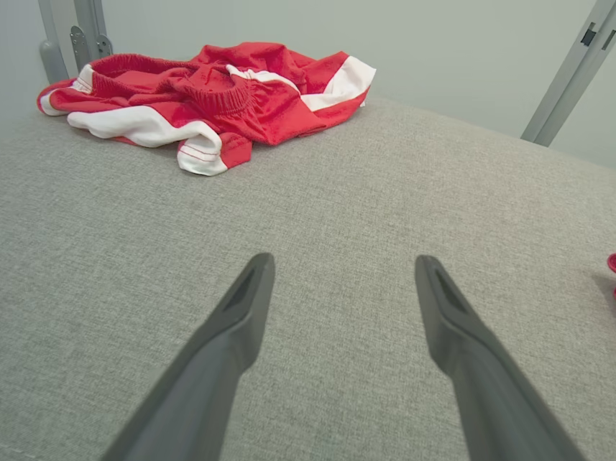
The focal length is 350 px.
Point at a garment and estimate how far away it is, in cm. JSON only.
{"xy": [221, 101], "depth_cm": 25.9}
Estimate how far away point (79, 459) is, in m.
0.14
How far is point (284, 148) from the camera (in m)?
0.30
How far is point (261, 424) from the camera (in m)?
0.16
